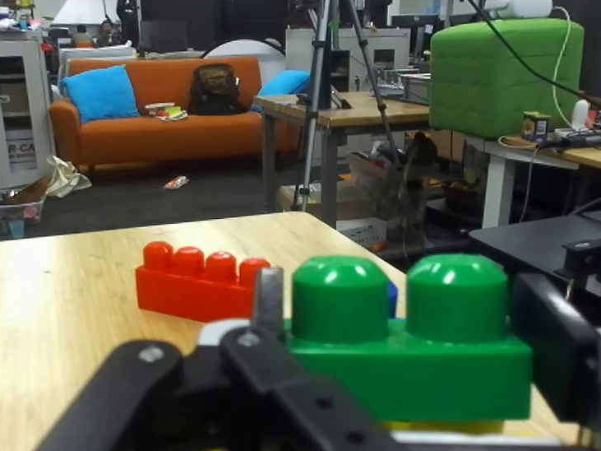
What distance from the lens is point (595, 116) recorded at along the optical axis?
204.6cm

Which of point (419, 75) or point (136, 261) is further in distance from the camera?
point (419, 75)

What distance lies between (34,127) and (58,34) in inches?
71.82

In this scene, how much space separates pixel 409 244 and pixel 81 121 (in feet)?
8.583

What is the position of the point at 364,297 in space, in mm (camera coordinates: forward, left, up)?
(149, -16, -18)

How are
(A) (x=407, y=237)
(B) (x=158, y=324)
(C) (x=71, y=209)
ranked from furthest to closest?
(C) (x=71, y=209) → (A) (x=407, y=237) → (B) (x=158, y=324)

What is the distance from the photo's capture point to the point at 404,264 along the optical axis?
289.2 centimetres

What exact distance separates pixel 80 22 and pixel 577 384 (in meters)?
6.419

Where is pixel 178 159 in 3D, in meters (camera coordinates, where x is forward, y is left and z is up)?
(4.502, 0.910, 0.494)

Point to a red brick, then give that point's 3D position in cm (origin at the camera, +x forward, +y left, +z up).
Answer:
[193, 291], at (52.1, 9.3, -5.8)

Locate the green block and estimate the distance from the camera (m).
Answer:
[411, 382], 0.146 m

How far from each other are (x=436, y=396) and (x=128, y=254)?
58.8 cm

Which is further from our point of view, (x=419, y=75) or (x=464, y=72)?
(x=419, y=75)

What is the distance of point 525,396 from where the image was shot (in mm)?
147

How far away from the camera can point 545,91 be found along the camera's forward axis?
2026 millimetres

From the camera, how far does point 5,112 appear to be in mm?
4019

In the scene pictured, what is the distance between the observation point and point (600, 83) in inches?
112.42

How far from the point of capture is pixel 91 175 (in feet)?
15.725

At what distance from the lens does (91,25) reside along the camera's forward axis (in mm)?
5706
